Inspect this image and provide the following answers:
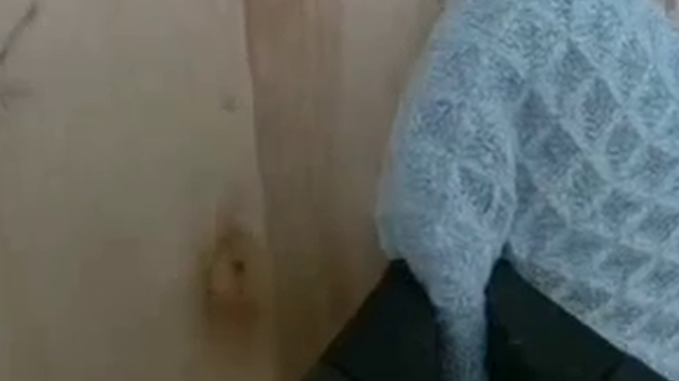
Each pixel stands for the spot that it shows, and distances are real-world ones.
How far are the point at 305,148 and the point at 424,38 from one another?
0.024 meters

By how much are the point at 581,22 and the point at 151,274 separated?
0.070 m

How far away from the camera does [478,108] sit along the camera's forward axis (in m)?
0.104

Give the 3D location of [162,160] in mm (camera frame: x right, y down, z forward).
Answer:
(-23, -4, 99)

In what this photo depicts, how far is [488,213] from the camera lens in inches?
3.95

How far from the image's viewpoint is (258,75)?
0.334 ft

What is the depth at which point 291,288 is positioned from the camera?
10.8 cm

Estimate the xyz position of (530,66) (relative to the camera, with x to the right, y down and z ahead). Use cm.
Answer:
(2.7, -1.8, 10.7)

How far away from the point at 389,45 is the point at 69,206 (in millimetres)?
48

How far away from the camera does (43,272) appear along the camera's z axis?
0.316 ft

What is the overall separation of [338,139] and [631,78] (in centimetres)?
4.5

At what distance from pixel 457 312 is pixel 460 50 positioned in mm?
37

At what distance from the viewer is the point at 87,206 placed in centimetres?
9.7

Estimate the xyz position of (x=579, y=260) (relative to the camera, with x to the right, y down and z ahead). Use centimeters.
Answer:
(3.6, 1.0, 11.2)

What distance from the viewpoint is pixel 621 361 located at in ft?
0.239

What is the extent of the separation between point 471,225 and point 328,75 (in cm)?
2.9

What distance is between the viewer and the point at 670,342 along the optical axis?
0.116 m

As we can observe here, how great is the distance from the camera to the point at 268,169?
10.4 cm
